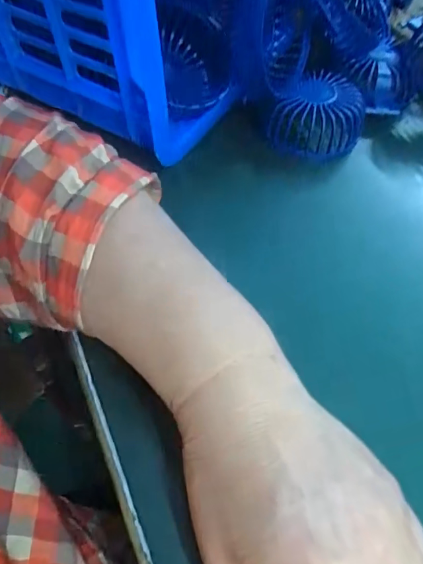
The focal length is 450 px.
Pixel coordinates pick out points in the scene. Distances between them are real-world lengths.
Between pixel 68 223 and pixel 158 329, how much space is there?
2.74 inches

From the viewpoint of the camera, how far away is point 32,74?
0.356 m

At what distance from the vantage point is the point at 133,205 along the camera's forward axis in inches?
9.29

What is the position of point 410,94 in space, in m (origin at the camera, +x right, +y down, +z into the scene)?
(0.182, -0.172, 0.414)

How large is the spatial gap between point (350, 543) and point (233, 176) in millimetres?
300

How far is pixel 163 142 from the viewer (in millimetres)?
338

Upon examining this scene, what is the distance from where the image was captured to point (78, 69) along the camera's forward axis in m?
0.329

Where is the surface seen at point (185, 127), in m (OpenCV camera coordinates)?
(-0.020, -0.120, 0.352)

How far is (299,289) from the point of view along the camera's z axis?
372 millimetres

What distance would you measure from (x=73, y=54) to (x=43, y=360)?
20.32 inches

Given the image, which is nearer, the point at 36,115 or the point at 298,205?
the point at 36,115

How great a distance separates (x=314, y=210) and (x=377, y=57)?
0.155 metres

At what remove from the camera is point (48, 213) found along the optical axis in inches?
8.78

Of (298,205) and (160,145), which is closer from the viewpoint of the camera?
(160,145)

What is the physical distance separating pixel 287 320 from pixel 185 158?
0.155 metres

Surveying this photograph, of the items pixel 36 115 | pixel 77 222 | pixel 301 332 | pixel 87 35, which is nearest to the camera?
pixel 77 222

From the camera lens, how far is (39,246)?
220 mm

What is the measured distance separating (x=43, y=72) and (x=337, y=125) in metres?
0.236

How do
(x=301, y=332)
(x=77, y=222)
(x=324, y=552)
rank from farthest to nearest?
1. (x=301, y=332)
2. (x=77, y=222)
3. (x=324, y=552)

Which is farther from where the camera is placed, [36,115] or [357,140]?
[357,140]

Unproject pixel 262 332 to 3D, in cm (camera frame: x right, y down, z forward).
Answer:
(2.4, 2.4, 21.2)

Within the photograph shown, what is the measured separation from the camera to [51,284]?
22.5 centimetres

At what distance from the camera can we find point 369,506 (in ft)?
0.528
